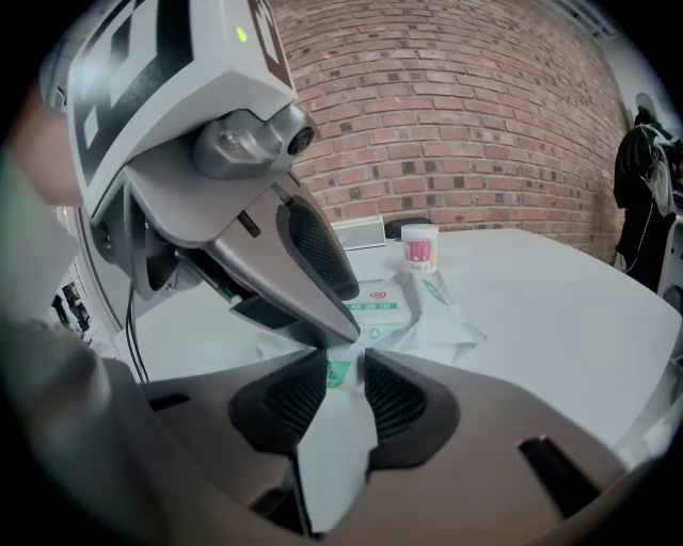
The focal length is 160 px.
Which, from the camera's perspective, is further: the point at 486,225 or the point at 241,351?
the point at 486,225

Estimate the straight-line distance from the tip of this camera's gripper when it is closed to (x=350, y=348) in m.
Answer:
0.01

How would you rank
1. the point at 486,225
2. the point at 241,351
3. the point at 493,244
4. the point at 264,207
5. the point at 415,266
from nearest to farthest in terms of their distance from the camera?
the point at 264,207
the point at 241,351
the point at 415,266
the point at 493,244
the point at 486,225

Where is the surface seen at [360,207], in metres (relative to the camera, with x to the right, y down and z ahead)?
(0.052, -0.229, 0.540)

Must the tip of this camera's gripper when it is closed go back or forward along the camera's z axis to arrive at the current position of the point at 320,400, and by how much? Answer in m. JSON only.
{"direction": "back", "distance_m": 0.029}

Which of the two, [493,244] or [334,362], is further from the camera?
[493,244]

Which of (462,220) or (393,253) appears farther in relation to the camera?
(462,220)

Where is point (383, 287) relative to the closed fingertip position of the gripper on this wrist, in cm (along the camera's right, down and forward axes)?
(4.8, -3.7, 6.3)

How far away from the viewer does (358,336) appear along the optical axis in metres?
0.11

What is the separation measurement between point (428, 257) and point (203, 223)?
241 mm

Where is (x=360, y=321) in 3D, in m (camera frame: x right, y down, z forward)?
(0.011, 0.037, 0.118)

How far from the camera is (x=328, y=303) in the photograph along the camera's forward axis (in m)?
0.10

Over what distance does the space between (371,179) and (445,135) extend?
306 mm

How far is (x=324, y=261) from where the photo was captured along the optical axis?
13.4 cm

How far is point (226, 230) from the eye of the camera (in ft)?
0.17

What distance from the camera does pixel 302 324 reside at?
8.3cm

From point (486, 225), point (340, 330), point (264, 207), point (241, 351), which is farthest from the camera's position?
point (486, 225)

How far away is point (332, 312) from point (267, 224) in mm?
62

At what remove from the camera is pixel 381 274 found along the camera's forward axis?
28.2cm

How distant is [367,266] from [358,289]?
0.19 meters

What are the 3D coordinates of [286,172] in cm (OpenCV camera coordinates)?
(-4.3, -7.4, 10.4)

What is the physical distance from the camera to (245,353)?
0.16 m

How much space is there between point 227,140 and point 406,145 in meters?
0.59

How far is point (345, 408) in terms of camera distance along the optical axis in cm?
9.6

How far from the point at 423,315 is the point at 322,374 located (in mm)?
77

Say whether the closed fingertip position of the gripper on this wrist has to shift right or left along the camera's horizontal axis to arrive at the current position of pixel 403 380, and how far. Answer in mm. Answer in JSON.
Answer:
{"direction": "right", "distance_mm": 26}

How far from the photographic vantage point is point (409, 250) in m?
0.23
